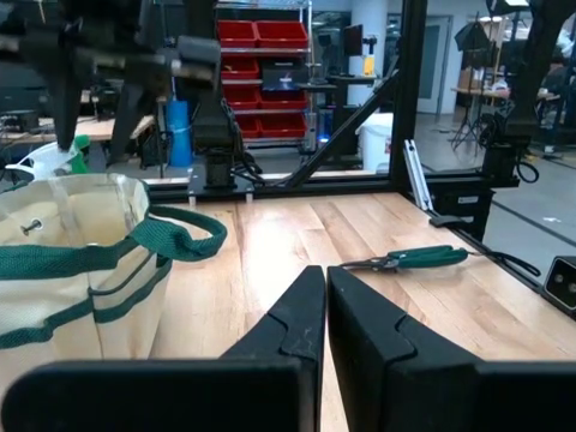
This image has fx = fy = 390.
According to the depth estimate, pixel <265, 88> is 300.7 cm from the camera.
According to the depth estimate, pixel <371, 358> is 6.6 cm from the camera.
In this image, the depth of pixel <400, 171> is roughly 77.5 cm.
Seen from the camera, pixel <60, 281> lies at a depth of 22.0 cm.
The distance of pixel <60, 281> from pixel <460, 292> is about 40.3 cm.
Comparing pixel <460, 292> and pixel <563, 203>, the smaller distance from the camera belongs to pixel <460, 292>.
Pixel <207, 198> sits 73.2 cm from the camera.
